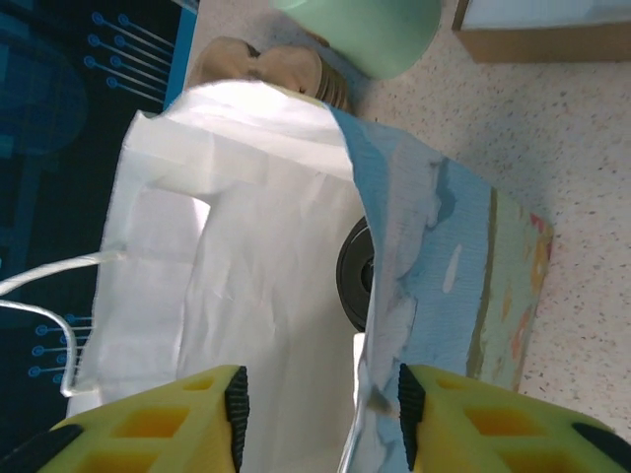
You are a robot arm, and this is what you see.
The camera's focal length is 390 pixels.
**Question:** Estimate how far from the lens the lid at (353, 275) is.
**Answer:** Close to 9.6 in.

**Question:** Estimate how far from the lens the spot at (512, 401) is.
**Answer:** Close to 2.8 in.

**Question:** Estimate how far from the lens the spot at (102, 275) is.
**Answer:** Close to 7.0 in.

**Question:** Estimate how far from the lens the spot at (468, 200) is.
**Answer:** Close to 6.3 in.

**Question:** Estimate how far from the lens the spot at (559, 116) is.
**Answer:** Close to 11.7 in.

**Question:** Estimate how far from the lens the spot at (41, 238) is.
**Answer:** Close to 25.0 in.

